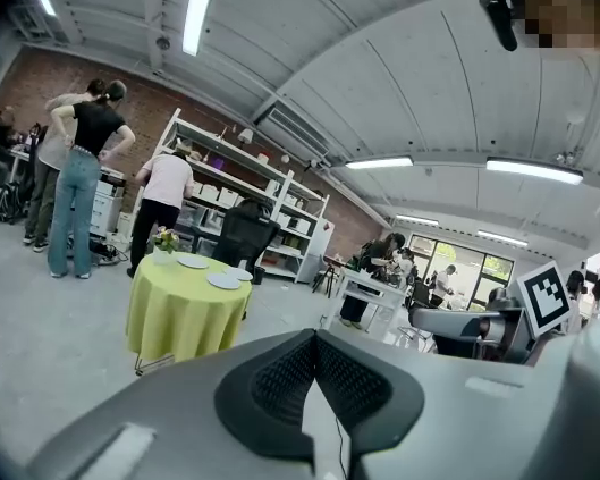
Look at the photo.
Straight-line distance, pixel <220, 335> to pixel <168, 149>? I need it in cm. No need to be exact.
Approx. 244 centimeters

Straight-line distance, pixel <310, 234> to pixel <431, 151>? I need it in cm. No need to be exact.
Approx. 261 centimeters

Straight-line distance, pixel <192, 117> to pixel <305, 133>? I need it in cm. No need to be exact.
Approx. 195 centimeters

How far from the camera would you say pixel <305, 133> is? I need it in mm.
Approx. 2692 millimeters

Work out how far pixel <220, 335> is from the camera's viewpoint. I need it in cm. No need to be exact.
Approx. 58 centimeters

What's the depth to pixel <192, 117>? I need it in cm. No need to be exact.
Approx. 231 centimeters

